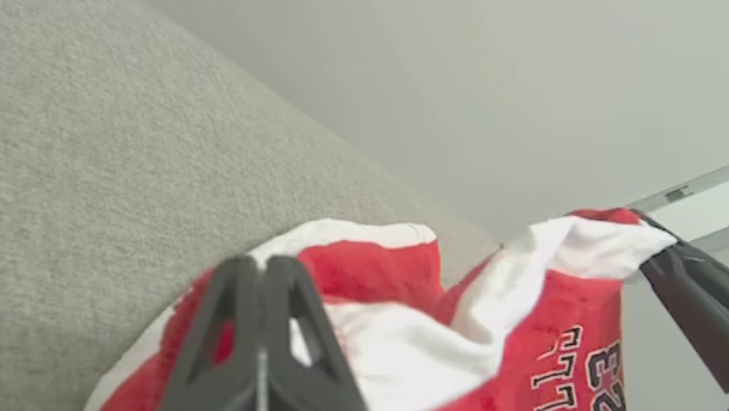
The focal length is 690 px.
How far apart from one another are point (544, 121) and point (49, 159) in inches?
30.36

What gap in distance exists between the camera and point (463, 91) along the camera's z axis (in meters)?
0.800

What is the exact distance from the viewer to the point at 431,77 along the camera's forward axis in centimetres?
77.2

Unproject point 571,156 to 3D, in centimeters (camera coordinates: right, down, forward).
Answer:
(27.1, -6.5, 95.4)

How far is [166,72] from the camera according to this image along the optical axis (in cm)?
24.7

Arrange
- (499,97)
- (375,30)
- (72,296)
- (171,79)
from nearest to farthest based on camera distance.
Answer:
(72,296) → (171,79) → (375,30) → (499,97)

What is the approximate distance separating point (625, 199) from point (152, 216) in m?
0.981

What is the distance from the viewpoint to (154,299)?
18.1 centimetres

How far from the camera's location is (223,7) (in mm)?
631

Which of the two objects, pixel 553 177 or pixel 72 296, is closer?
pixel 72 296

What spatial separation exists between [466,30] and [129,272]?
0.598 m

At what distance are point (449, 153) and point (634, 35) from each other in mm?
248

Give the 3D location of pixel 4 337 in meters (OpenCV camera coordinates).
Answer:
(-0.075, 0.028, 0.135)

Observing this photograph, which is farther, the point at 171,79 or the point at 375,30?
the point at 375,30

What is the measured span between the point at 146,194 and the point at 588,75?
2.320 ft

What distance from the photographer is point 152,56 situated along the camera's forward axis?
0.806 feet

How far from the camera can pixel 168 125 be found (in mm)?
229

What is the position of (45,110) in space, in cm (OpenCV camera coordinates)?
(-8.7, -2.6, 17.9)

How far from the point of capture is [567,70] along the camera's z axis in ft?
2.640

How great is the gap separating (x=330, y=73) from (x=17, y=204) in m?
0.597

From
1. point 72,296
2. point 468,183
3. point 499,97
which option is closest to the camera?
point 72,296

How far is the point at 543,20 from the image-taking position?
73.1 centimetres
